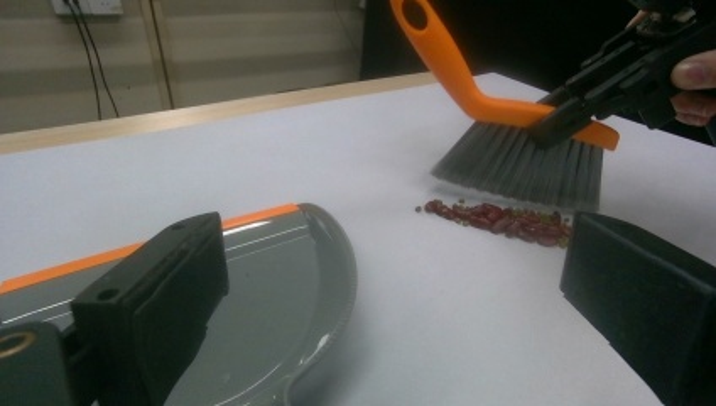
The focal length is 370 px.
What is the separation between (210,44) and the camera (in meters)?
1.36

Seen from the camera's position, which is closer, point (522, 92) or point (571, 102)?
point (571, 102)

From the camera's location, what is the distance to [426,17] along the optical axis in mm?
252

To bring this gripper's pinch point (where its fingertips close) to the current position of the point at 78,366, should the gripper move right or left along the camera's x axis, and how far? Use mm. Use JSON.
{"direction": "left", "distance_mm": 49}

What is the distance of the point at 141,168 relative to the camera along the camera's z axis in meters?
0.32

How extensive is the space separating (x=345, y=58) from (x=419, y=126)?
4.555 ft

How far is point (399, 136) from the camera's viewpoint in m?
0.42

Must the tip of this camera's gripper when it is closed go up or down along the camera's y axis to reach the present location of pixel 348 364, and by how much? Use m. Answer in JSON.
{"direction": "down", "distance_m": 0.075}

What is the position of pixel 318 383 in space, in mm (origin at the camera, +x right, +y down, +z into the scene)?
(-20, 87, 178)

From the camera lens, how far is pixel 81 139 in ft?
1.25

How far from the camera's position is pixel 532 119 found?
0.28m

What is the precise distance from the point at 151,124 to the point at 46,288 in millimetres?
274

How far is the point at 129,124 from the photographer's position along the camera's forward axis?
16.54 inches

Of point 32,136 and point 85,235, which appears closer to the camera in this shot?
point 85,235

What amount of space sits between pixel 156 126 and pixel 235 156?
0.15 meters

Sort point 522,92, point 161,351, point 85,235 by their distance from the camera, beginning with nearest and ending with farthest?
1. point 161,351
2. point 85,235
3. point 522,92

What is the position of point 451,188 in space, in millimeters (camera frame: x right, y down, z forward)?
(85, -13, 334)

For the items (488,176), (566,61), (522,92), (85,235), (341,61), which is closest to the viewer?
(85,235)

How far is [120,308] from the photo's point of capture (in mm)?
55

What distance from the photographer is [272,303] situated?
8.32 inches

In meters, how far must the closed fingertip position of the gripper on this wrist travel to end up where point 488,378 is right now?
0.12

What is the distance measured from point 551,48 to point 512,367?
117.9cm

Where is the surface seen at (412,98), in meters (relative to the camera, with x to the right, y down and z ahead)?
(0.078, -0.149, 0.523)

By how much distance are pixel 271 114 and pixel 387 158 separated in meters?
0.16

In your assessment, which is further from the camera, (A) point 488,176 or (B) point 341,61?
(B) point 341,61

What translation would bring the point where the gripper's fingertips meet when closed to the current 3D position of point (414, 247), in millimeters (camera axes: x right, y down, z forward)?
(31, 25, 151)
